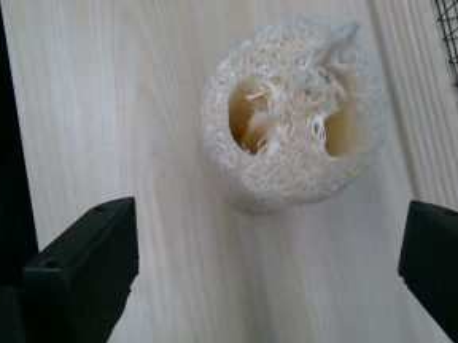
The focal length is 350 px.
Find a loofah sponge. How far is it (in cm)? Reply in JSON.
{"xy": [294, 110], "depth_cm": 11.3}
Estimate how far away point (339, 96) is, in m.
0.113
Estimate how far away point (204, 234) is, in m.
0.187
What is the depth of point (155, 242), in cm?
18.6
